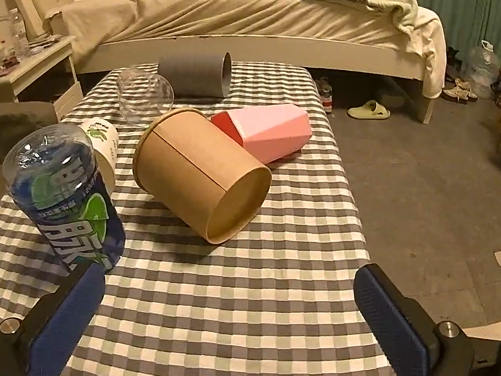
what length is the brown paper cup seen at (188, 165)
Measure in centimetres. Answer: 11.6 centimetres
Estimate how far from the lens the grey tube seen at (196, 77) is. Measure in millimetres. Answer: 411 millimetres
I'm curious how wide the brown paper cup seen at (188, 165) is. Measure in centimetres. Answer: 7.1 centimetres
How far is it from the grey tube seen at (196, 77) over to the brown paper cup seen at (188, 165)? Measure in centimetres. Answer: 23.8 centimetres
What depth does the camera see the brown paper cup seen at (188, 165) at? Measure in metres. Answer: 0.214 metres
